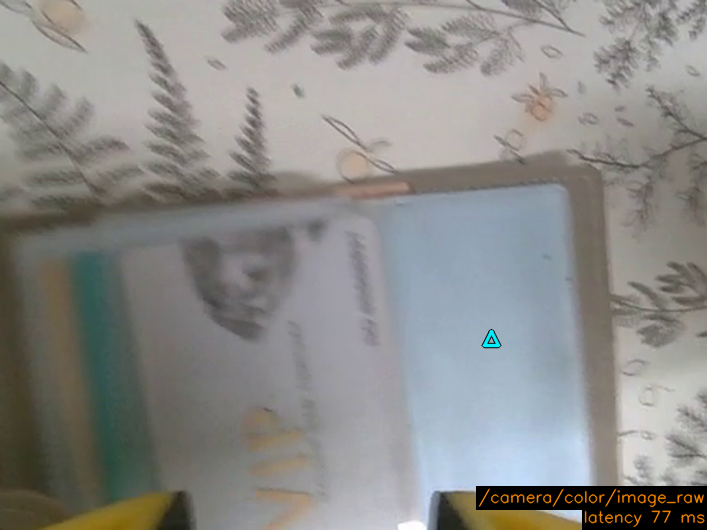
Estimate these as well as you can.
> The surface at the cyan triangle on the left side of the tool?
no
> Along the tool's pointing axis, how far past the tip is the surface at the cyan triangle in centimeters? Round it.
7
